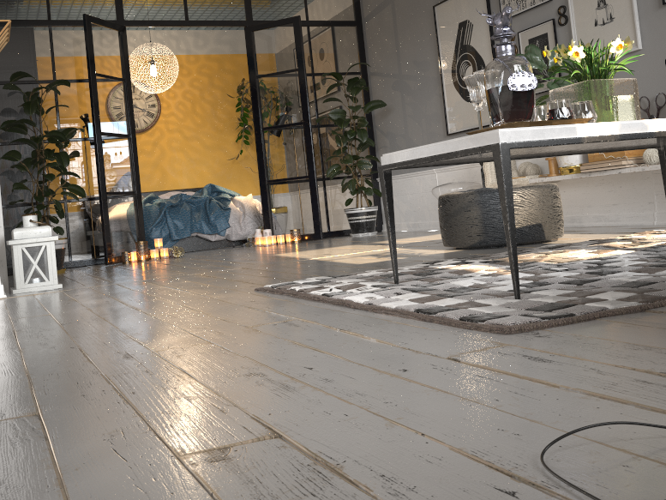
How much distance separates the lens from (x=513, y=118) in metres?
2.33

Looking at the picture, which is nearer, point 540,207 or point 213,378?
point 213,378

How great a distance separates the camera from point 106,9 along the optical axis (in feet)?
23.6

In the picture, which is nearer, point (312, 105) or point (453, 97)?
point (453, 97)

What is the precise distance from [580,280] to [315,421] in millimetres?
1515

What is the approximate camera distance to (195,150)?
33.8ft

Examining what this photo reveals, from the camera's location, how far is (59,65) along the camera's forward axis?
7.02 m

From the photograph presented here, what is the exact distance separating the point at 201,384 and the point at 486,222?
121 inches

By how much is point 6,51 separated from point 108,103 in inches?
41.8

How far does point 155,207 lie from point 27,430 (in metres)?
6.84

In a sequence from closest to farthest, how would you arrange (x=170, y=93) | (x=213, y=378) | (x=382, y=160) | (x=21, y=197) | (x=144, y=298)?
1. (x=213, y=378)
2. (x=382, y=160)
3. (x=144, y=298)
4. (x=21, y=197)
5. (x=170, y=93)

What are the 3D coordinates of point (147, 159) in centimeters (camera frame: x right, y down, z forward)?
(-250, -120, 1001)

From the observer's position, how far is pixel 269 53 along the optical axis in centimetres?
775

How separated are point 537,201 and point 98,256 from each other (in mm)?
4450

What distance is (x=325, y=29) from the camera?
819cm

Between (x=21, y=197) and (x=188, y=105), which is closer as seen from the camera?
(x=21, y=197)

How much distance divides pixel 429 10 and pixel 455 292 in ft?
17.3

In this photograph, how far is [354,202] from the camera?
836 centimetres

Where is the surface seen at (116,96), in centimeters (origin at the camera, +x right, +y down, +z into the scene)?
(-208, -146, 707)

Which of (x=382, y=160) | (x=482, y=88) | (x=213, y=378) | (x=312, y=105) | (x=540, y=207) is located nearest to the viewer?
(x=213, y=378)

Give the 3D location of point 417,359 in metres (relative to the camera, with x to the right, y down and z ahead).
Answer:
(0.17, 0.23, 1.62)

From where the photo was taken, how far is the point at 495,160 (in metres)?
2.22

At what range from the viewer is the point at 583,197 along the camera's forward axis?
18.7 ft
